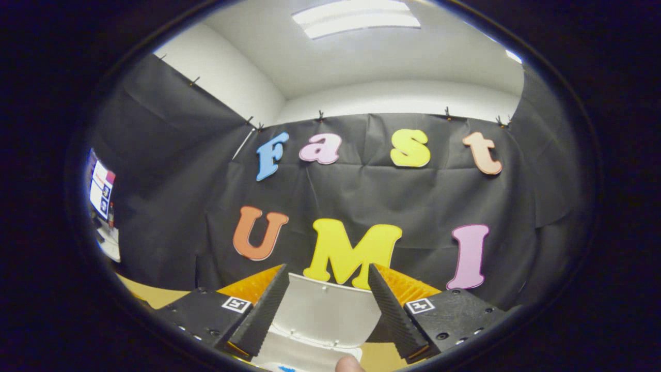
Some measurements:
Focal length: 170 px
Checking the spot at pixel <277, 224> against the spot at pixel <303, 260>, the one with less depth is the spot at pixel <303, 260>.
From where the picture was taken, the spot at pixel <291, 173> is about 844 mm away.
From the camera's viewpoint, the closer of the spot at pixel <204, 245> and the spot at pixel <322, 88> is the spot at pixel <204, 245>.
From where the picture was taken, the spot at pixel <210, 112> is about 802 mm away.
